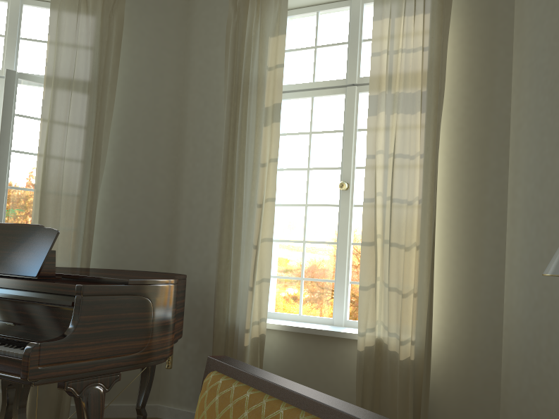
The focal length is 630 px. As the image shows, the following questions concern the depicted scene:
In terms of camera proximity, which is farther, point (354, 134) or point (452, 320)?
point (354, 134)

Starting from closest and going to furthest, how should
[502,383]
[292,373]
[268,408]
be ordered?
[268,408], [502,383], [292,373]

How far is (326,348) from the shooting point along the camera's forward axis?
4363mm

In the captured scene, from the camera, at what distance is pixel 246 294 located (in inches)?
175

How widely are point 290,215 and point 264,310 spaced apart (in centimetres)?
88

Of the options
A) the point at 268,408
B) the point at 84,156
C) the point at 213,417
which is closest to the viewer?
the point at 268,408

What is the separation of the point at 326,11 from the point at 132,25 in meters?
1.61

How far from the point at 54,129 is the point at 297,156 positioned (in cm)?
188

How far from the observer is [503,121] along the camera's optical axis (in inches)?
153

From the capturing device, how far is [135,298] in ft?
10.4

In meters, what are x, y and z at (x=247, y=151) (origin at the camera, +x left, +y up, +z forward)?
(0.24, 0.43, 4.71)

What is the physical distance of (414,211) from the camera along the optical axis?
3958 mm

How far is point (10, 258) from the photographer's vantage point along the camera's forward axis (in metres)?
3.32

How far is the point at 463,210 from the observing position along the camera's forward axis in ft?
13.0

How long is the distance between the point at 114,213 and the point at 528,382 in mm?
3335

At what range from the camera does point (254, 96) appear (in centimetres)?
470

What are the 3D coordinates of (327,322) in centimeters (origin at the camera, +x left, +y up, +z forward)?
(-36, -86, 471)

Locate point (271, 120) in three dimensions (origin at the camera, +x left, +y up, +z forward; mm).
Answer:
(56, 647, 4571)

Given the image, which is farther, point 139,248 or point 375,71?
point 139,248

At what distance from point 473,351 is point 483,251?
63 cm

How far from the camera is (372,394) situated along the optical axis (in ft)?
13.2

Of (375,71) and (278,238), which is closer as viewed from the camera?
(375,71)

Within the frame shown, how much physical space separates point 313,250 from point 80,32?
250cm
